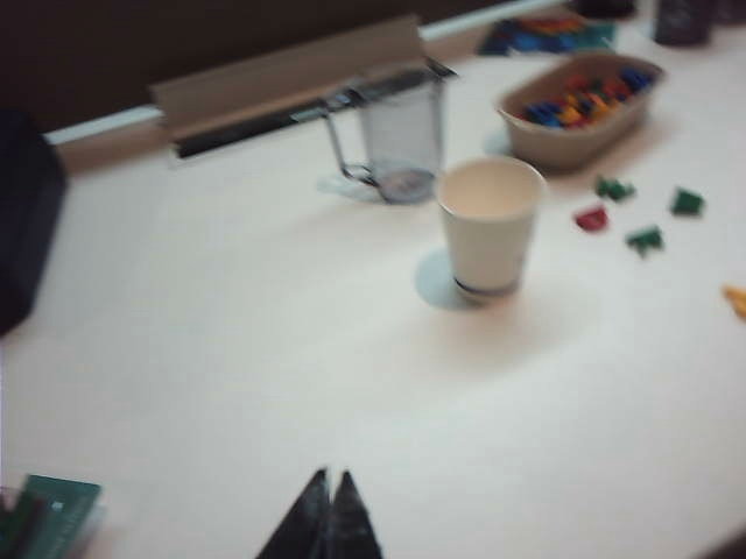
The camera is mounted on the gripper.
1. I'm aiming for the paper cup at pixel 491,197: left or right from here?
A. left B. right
B.
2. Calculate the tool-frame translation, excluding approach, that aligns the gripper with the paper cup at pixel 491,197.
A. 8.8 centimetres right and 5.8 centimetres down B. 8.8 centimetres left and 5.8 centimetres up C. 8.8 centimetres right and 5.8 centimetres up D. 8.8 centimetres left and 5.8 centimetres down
A.
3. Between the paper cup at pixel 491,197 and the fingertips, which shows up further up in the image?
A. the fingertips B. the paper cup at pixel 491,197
B.
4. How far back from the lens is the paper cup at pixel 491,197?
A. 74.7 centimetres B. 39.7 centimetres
B.
